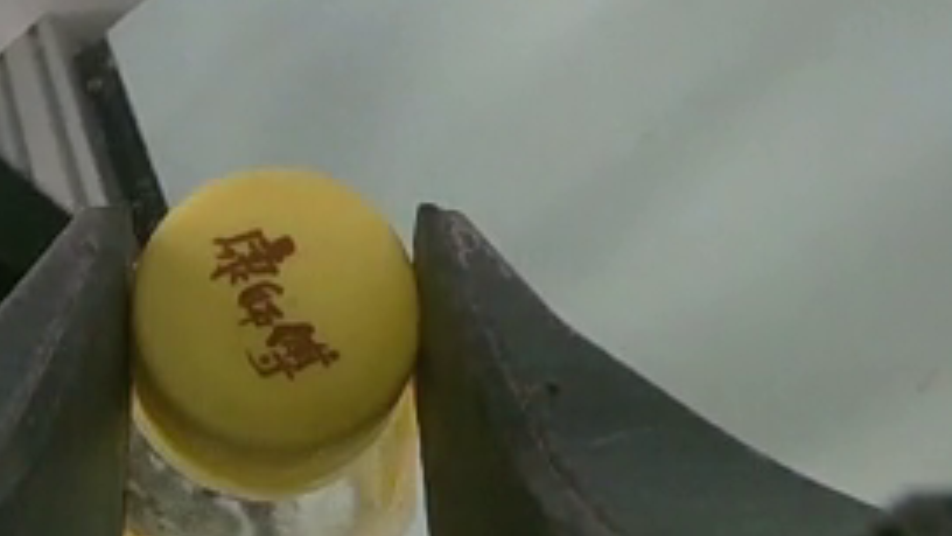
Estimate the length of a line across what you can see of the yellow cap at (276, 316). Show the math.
Actual size ≈ 3.3 cm
Edges: (276, 173), (276, 495)
Size in pixels = 495 - 173 = 322 px
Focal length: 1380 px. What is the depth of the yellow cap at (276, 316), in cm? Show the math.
Distance from the camera = focal length · actual size / size in pixels = 1380 · 3.3 / 322 = 14.1 cm
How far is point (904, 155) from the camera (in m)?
0.494
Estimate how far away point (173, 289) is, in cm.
13.5
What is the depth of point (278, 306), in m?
0.135
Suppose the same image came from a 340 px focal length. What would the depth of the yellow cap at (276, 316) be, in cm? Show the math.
Distance from the camera = focal length · actual size / size in pixels = 340 · 3.3 / 322 = 3.5 cm
